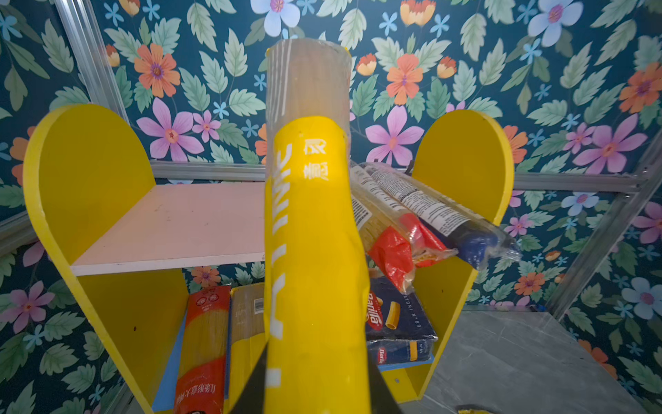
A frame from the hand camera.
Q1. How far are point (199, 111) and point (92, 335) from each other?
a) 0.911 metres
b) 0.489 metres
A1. b)

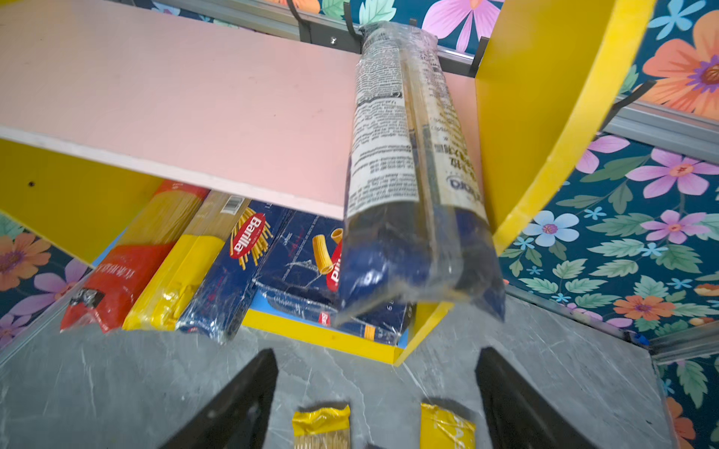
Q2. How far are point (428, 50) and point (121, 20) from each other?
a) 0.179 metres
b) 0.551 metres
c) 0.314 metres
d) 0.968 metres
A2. c)

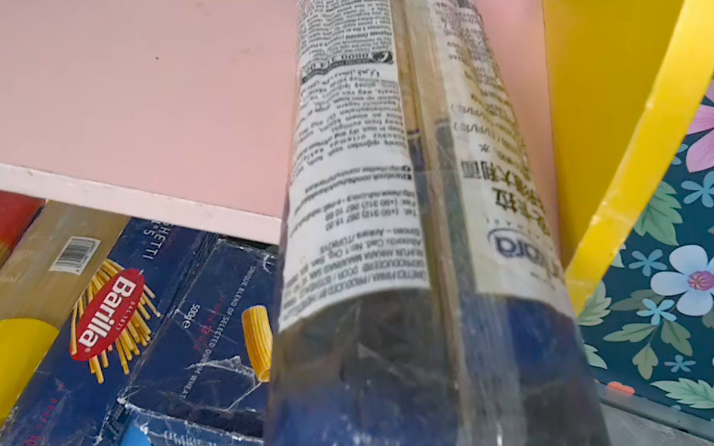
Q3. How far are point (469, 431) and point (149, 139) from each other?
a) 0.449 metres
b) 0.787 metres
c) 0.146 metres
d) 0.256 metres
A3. c)

